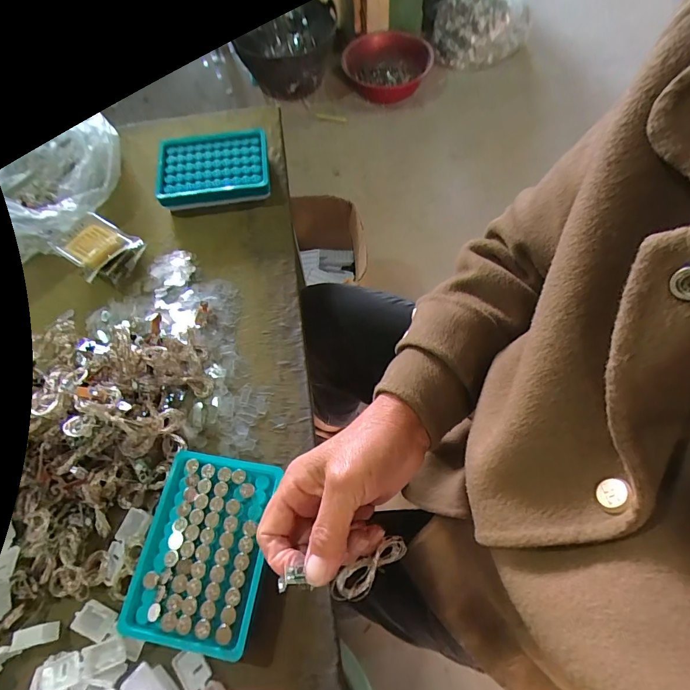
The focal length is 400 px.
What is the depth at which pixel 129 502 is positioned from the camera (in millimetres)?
338

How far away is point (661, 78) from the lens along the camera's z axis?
167 mm

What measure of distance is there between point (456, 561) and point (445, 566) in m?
0.015

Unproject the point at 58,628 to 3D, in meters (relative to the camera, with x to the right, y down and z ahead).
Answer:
(-0.216, 0.213, 0.301)

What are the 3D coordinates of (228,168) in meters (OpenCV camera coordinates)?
(-0.137, -0.209, 0.471)

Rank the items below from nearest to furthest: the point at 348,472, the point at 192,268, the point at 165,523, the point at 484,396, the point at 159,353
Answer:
the point at 348,472 → the point at 484,396 → the point at 165,523 → the point at 159,353 → the point at 192,268

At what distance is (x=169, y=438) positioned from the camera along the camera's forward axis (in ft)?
1.165

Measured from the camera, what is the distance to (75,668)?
281 mm

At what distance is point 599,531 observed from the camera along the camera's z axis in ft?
0.598

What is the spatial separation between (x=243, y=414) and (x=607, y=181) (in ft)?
1.043

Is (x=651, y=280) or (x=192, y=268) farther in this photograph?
(x=192, y=268)

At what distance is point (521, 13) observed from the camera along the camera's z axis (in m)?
1.390

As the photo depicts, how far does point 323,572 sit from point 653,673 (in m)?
0.151

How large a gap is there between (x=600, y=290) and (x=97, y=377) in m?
0.377

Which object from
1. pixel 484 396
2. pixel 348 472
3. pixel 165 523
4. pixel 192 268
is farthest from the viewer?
pixel 192 268

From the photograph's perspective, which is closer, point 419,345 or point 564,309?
point 564,309

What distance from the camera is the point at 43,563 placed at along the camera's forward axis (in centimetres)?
31.0

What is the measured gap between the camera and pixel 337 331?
18.71 inches

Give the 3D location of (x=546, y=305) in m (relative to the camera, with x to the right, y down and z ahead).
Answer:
(0.103, -0.020, 0.204)

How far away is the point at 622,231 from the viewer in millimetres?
181

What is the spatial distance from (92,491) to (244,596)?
145 millimetres

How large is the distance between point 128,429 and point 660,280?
35.5 centimetres
